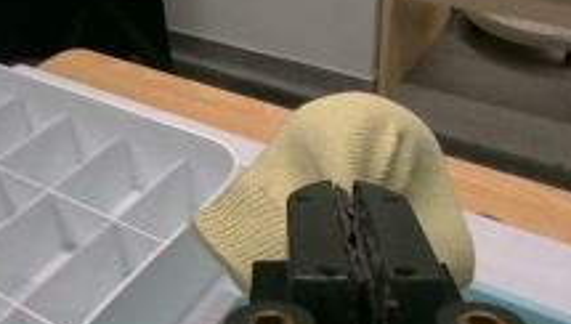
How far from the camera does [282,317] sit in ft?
0.229

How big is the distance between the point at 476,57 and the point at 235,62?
77.4 centimetres

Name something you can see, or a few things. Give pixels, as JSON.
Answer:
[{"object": "yellow sock", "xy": [357, 160]}]

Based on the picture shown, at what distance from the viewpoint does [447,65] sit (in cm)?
183.3

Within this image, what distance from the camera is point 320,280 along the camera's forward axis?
0.076 metres

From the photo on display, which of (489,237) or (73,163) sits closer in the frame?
(489,237)

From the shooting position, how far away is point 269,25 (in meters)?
1.715

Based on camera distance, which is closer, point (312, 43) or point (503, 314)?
point (503, 314)

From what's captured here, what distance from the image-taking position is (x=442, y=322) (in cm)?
6.8

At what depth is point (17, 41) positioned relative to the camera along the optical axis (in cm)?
142.7

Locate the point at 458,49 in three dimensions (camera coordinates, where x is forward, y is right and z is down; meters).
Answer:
(1.912, 0.569, -0.370)

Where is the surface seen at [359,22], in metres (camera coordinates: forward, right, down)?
(1.572, 0.201, -0.373)

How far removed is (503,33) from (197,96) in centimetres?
147.4

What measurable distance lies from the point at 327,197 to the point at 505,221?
1.313ft

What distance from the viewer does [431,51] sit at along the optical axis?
191.1 cm

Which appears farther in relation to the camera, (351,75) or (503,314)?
(351,75)

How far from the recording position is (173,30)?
6.256 feet

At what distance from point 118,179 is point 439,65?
60.93 inches
